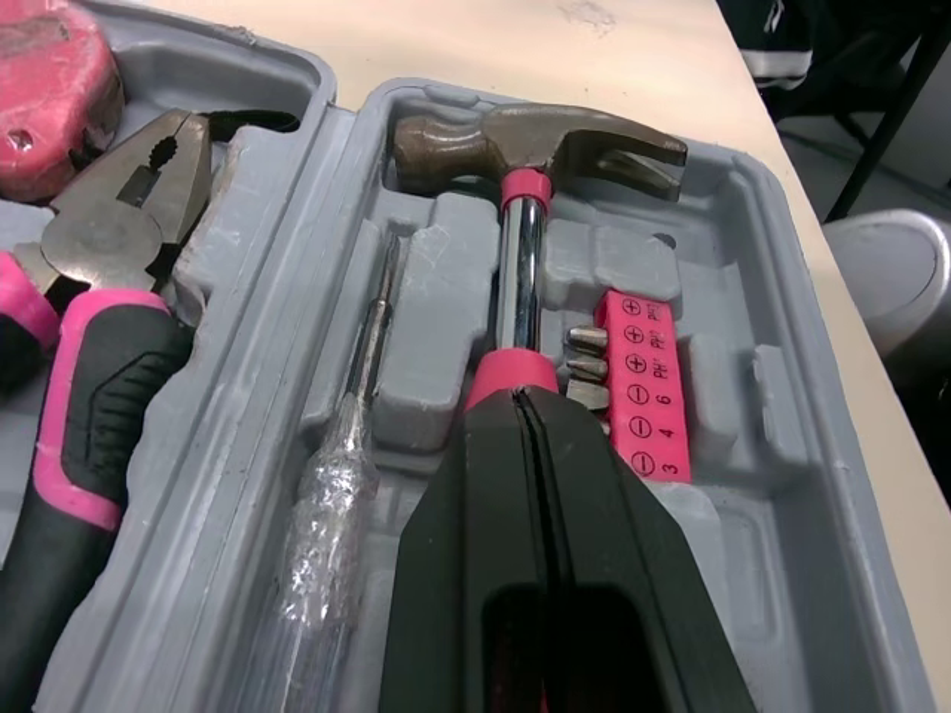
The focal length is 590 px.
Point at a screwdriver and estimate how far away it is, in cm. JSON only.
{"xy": [302, 637], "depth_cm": 9.4}
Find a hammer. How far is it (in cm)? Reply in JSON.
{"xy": [526, 147], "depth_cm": 14.9}
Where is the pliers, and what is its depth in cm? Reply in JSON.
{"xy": [104, 256], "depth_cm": 12.0}
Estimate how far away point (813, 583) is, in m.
0.11
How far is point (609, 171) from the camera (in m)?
0.16
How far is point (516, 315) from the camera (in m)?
0.13
